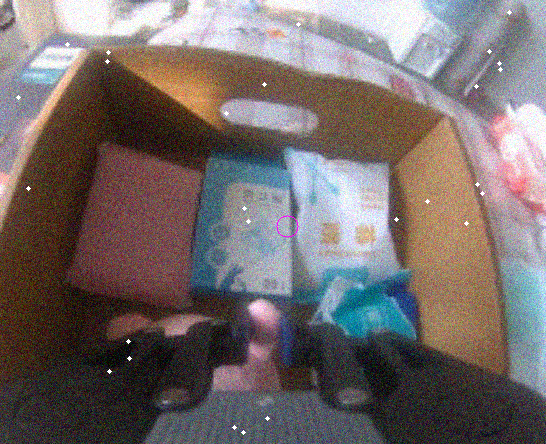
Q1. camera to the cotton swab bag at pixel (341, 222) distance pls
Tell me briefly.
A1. Maybe 9.1in.

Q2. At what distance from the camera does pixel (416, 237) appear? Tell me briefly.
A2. 9.2in.

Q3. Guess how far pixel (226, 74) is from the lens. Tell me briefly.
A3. The depth is 7.6in.

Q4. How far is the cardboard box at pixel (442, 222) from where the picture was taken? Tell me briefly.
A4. I'd estimate 8.2in.

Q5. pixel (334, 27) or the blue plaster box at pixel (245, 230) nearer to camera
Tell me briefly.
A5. That would be the blue plaster box at pixel (245, 230).

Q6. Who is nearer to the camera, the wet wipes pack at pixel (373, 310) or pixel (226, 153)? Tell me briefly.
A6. the wet wipes pack at pixel (373, 310)

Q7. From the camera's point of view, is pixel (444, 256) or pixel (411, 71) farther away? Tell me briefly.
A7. Pixel (411, 71) sits farther back.

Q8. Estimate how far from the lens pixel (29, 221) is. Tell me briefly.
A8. About 4.7in from the camera.

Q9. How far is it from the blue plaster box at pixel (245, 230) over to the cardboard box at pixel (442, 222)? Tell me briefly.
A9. They're about 6.0in apart.

